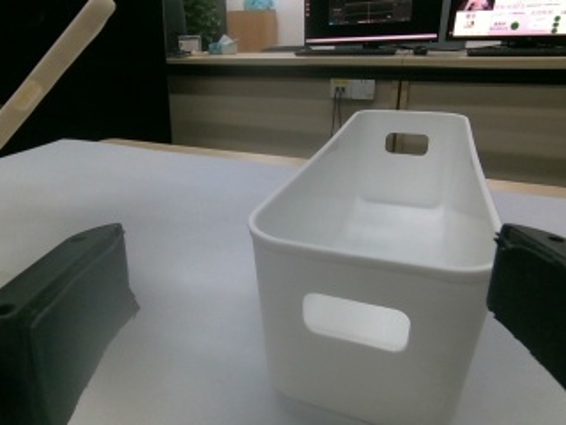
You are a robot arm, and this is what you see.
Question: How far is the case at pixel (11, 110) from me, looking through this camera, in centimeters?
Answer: It's roughly 20.3 cm from the lens.

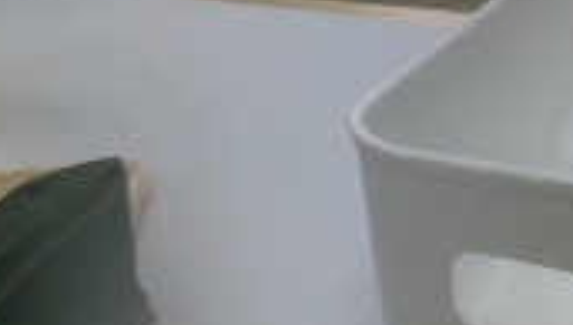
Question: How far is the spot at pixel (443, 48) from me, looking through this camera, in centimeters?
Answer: It's roughly 19.8 cm from the lens.

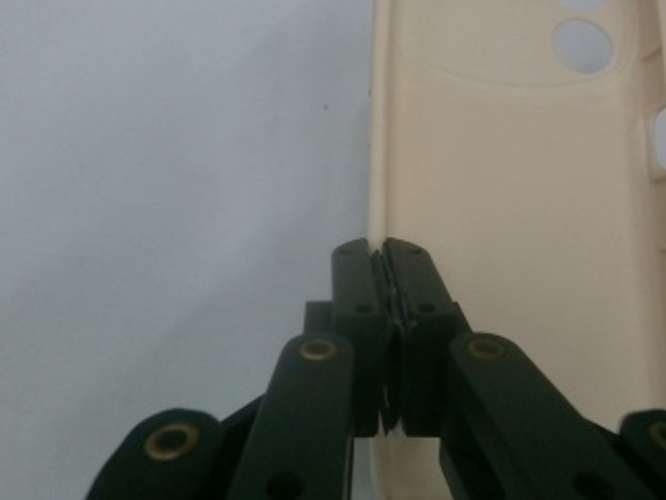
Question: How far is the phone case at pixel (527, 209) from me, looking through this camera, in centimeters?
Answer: It's roughly 10.5 cm from the lens.

